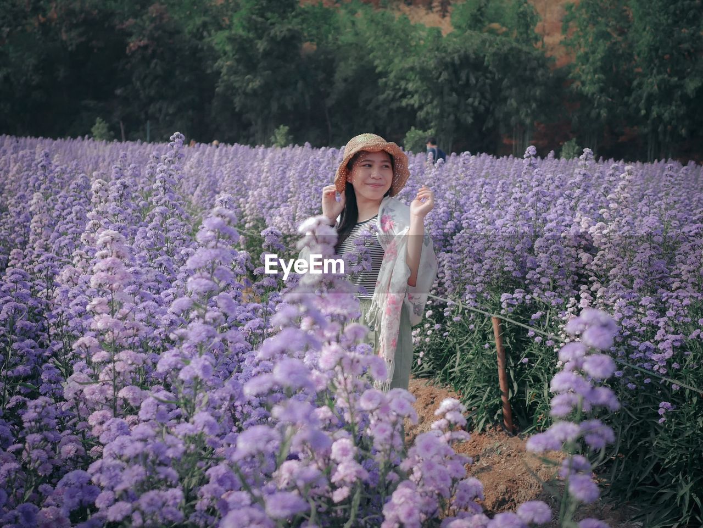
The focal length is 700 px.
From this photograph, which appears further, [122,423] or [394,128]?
[394,128]

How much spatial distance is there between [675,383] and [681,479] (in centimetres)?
44

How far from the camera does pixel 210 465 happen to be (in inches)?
84.0

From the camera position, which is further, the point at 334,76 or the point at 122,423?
the point at 334,76

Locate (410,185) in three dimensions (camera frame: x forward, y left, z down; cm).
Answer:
(630, -53, -71)

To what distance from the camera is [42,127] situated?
2738cm

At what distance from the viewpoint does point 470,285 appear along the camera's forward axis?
4660mm

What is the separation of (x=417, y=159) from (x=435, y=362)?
4657mm

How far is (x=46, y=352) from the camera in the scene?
2963mm

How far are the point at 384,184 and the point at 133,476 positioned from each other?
173cm

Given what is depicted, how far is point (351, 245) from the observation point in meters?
3.10

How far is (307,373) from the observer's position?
1555 millimetres

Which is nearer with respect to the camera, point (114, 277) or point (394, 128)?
point (114, 277)

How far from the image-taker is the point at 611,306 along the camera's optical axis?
384cm

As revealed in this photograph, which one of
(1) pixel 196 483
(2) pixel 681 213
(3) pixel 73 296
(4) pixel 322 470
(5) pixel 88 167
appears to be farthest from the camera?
(5) pixel 88 167

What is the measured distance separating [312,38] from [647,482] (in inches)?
1042

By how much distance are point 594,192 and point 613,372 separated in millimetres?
2897

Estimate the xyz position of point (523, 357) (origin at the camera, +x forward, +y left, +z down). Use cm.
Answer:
(405, -100, 55)

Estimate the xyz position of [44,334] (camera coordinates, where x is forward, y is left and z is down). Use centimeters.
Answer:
(327, 144, 33)

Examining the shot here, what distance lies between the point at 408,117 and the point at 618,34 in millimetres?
7559

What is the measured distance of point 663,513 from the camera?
310 cm

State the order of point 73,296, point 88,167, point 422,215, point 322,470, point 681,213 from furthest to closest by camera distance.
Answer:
1. point 88,167
2. point 681,213
3. point 73,296
4. point 422,215
5. point 322,470

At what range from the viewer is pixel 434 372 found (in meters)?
4.88
